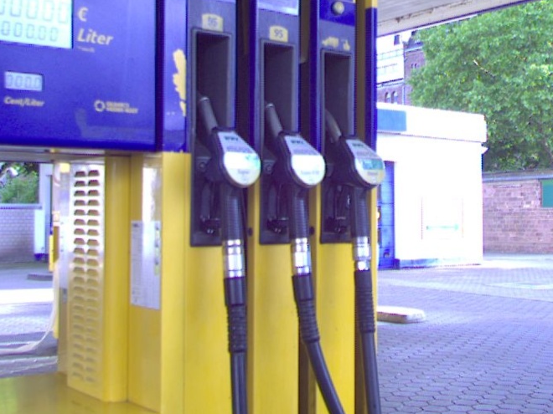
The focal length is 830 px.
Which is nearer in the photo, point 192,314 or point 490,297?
point 192,314

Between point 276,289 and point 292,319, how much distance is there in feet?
1.47

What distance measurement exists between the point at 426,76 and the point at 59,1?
4669 centimetres

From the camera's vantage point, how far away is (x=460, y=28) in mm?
39724

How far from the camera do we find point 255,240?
20421mm

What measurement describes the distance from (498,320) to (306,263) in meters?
2.91

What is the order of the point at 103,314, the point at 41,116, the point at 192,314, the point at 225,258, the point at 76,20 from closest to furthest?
the point at 76,20 → the point at 41,116 → the point at 103,314 → the point at 192,314 → the point at 225,258

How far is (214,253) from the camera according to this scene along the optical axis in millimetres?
20762

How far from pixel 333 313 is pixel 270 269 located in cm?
100

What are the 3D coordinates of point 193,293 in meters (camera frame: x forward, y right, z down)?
(15.65, -1.52, 1.55)

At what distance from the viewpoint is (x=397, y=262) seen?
922 inches

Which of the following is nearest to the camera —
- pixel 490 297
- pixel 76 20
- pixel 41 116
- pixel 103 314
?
pixel 76 20

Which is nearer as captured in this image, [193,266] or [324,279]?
[324,279]

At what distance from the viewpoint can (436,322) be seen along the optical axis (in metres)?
10.9

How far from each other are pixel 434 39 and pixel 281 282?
107 feet

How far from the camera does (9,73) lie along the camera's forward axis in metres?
1.27

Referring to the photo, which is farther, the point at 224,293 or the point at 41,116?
the point at 224,293

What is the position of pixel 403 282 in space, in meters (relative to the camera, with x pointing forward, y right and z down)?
(18.79, 2.90, 1.64)

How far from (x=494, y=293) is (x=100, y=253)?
975 centimetres

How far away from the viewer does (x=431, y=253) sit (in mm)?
24077

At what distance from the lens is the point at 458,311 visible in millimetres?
12516

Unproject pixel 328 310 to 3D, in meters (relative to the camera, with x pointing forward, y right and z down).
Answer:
(10.79, 0.69, 1.29)

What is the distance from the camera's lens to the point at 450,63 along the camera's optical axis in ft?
127
